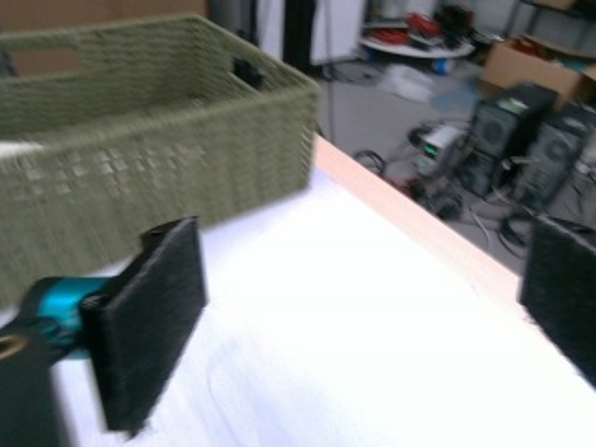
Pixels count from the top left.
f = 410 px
1. does the camera sit more than 2 feet from the point at <418, 416>
Yes or no?
no
2. If I'm looking through this camera, how far away is the point at <349, 75>? A rough figure will do. Say it as you would aloud.
eight feet
3. Looking at this photo, would you say the point at <395, 179> is nearer to the camera than the point at <466, 53>? Yes or no?
yes
4. Estimate how far from the lens the point at <336, 28> is. A rough figure will do. Say it as you would aloud.
seven feet
5. Is the point at <28, 269> or is the point at <570, 88> the farther one from the camera?
the point at <570, 88>
6. Let me check the distance from the point at <28, 269> to the point at <570, 88>. A rough figure will do. Say it as you would aloud.
eight feet
